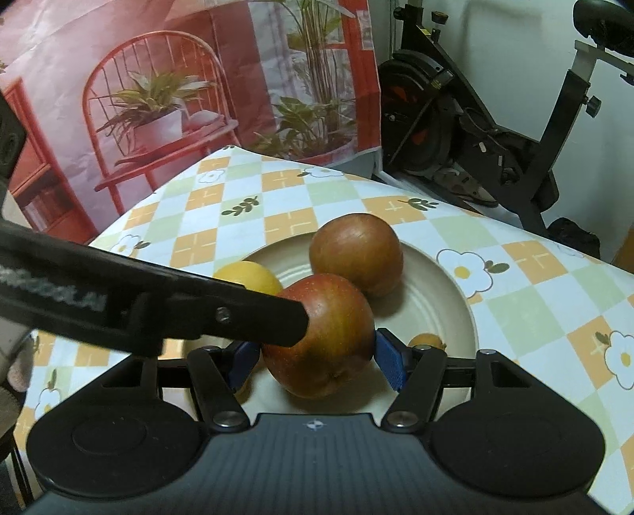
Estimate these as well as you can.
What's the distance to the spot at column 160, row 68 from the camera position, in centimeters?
56.1 centimeters

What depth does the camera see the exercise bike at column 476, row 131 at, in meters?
0.547 meters

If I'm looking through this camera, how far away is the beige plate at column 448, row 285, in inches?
7.4 inches

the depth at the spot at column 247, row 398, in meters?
0.176 meters

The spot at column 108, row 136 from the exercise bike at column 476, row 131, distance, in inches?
36.0 inches

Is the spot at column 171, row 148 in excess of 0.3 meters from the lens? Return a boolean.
true

